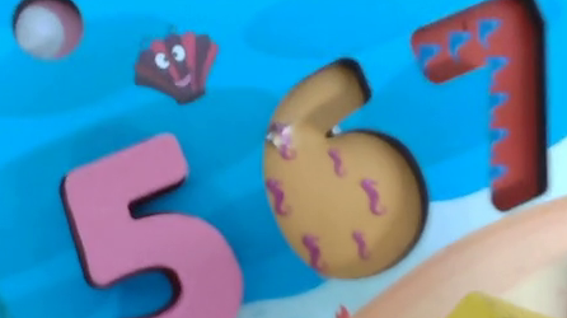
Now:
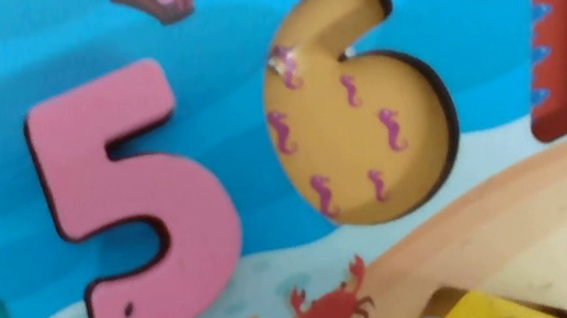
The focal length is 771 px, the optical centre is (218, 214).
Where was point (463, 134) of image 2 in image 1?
[432, 202]
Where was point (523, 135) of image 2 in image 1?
[484, 204]
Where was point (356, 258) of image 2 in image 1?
[342, 309]
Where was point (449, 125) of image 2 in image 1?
[421, 194]
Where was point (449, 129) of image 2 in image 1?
[421, 197]
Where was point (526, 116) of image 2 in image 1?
[487, 188]
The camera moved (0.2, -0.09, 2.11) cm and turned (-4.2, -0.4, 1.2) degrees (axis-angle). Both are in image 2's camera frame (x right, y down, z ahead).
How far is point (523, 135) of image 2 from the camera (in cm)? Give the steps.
Same point in image 1: (484, 204)
Lens distortion: small
Corrected for the turn = (484, 204) rotated by (4.2, 0.4, -1.2) degrees = (490, 142)
Parallax in x = 490 - 523 = -33 px
Pixels from centre = 490 - 218 = 272 px
Depth = (focal length × move right - pixels from centre × move ahead) / parallax = (771 × 0.2 - 272 × 2.11) / (-33) = (154.2 - 573.92) / (-33) = -419.72 / (-33) = 12.7 cm
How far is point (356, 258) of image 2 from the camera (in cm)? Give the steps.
Same point in image 1: (342, 309)
Lens distortion: small
Corrected for the turn = (342, 309) rotated by (4.2, 0.4, -1.2) degrees = (348, 249)
Parallax in y = 249 - 258 = -9 px, too small to triangulate
Depth ≈ 13.2 cm
